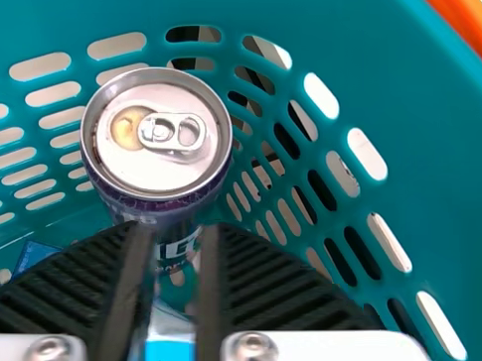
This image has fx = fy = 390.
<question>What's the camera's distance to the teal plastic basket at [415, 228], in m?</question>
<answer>0.132 m</answer>
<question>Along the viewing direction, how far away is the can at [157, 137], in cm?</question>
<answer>14.0 cm</answer>
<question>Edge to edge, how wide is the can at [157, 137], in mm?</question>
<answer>56 mm</answer>
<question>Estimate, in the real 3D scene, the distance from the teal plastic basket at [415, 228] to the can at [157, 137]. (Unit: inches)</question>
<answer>3.8 in</answer>
